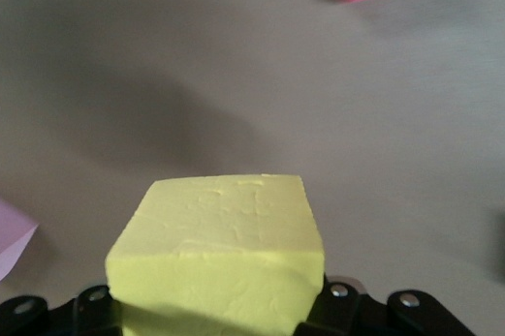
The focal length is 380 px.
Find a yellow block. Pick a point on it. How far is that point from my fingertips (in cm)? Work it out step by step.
Where the fingertips would meet: pixel (227, 252), depth ≈ 16.4 cm
Yellow block: pixel (214, 263), depth ≈ 10.6 cm
Forward = object depth - fingertip depth = 10.6 - 16.4 = -5.8 cm
Right of the fingertips ≈ 0.0 cm
Down from the fingertips ≈ -1.8 cm
Total distance = √(forward² + right² + down²) = √((-5.8)² + 0.0² + (-1.8)²) = 6.1 cm
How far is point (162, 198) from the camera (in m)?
0.14
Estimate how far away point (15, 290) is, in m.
0.32
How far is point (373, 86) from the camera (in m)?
0.25
